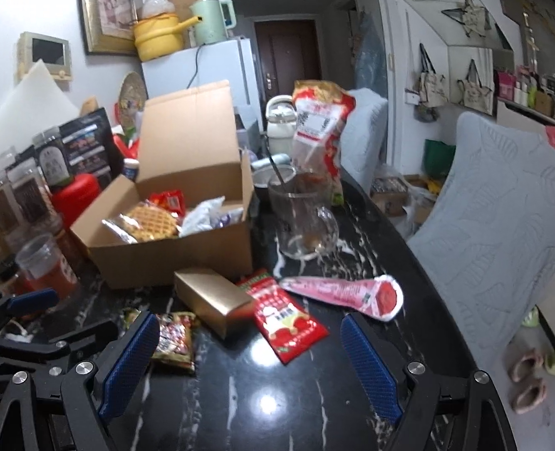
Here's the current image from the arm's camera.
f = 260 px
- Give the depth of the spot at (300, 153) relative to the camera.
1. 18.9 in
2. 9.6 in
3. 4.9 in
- 1
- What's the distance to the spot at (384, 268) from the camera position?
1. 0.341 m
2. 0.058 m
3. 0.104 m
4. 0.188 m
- 1
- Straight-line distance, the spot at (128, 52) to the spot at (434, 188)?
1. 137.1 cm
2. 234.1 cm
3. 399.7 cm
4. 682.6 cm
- 2
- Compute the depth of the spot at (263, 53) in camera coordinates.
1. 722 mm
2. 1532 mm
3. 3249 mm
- 3
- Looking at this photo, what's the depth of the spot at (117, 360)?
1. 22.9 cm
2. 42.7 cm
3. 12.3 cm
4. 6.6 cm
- 4
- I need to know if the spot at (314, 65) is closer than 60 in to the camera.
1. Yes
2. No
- 2
